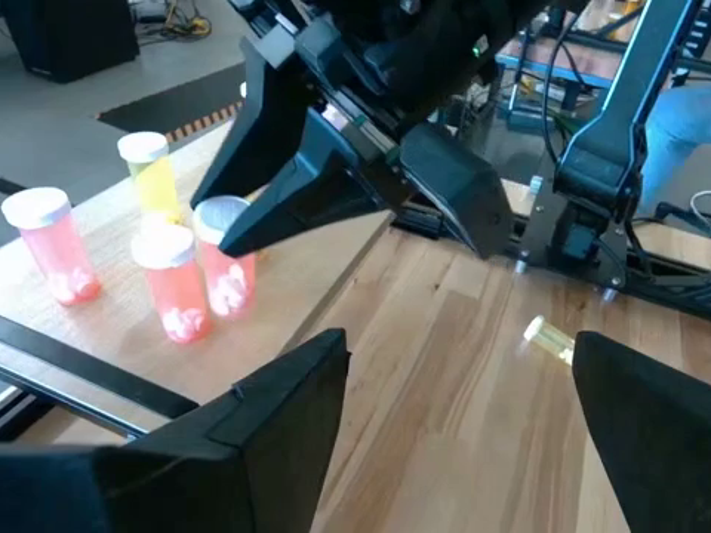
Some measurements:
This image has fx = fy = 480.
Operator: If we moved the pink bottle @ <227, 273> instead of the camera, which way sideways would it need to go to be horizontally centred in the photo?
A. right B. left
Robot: A. right
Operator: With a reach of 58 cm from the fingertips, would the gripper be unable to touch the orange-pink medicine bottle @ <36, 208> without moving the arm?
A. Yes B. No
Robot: B. No
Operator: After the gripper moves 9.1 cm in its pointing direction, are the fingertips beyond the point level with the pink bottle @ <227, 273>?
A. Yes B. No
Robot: B. No
